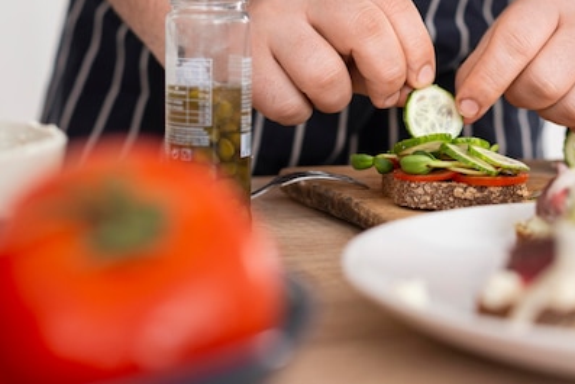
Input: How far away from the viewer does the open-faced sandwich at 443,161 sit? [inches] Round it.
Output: 45 inches
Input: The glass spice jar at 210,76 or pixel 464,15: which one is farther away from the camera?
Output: pixel 464,15
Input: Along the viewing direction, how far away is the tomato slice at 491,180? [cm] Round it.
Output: 114 centimeters
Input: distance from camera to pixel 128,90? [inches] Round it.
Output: 58 inches
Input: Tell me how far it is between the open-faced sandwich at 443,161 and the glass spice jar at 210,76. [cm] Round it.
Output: 19 centimeters
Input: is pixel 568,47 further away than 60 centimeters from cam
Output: yes
